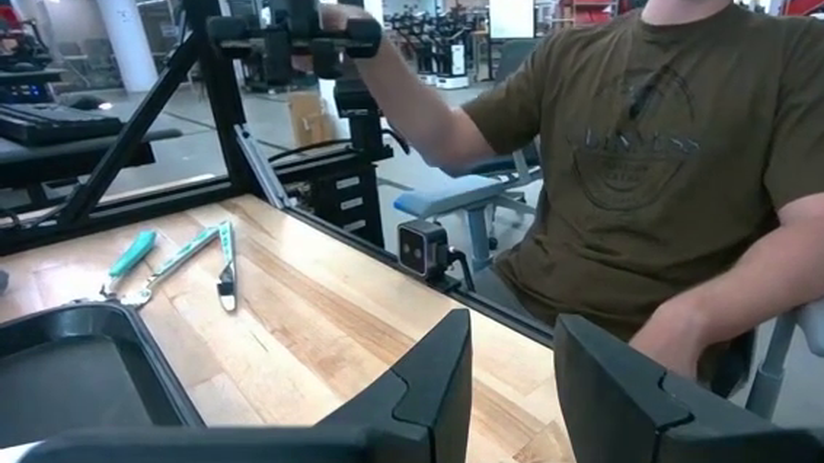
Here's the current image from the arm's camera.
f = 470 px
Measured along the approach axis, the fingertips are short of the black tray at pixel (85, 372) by 0.20 m.
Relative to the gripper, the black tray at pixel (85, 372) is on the left.
